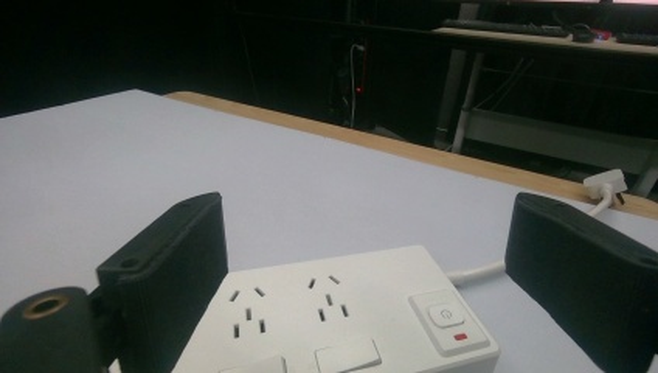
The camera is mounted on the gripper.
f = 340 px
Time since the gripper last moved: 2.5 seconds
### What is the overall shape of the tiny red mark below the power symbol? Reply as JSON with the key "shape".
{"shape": "rectangle"}

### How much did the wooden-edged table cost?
Can't tell from the photo.

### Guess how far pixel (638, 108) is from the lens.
Approx. 64.0 inches.

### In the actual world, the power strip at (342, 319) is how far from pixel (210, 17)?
Approx. 55.0 inches.

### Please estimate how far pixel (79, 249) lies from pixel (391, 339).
Approx. 9.2 inches.

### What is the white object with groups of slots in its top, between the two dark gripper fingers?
A power strip.

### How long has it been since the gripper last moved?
2.5 seconds

